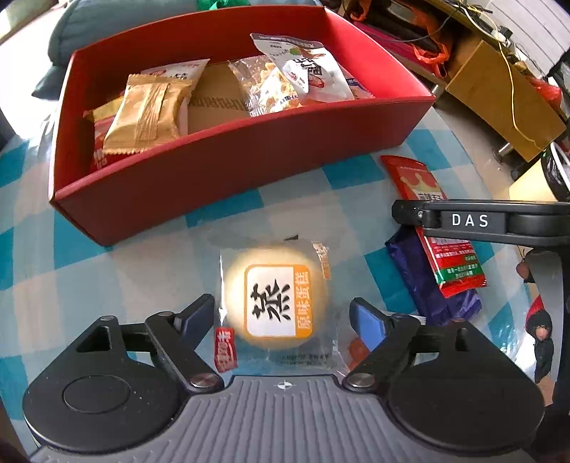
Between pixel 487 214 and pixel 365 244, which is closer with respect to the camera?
pixel 487 214

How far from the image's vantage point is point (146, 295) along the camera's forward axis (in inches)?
5.95

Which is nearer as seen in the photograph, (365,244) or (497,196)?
(365,244)

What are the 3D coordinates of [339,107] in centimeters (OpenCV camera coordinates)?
(3.3, -8.0, 14.5)

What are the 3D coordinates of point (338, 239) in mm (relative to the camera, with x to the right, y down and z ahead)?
(38, 0, 189)

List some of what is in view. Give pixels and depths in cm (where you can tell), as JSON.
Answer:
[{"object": "white bag", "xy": [310, 68], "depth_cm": 16.2}, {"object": "gold packet", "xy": [150, 114], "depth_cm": 13.8}, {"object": "purple packet", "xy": [433, 285]}, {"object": "checked worktop", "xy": [303, 189], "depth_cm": 19.8}]

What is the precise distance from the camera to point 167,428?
41mm

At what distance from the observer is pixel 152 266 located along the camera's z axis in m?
0.158

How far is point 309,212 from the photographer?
192 millimetres

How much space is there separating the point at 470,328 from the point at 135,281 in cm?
18.1

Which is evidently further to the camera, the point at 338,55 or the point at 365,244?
the point at 338,55

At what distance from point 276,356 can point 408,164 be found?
201mm

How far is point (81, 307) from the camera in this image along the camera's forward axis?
13.8cm

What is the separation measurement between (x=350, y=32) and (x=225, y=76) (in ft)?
0.469

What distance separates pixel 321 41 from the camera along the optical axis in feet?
0.834

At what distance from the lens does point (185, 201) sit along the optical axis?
0.530ft

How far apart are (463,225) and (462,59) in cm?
87.4

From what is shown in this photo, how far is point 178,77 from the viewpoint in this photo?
18.5 cm
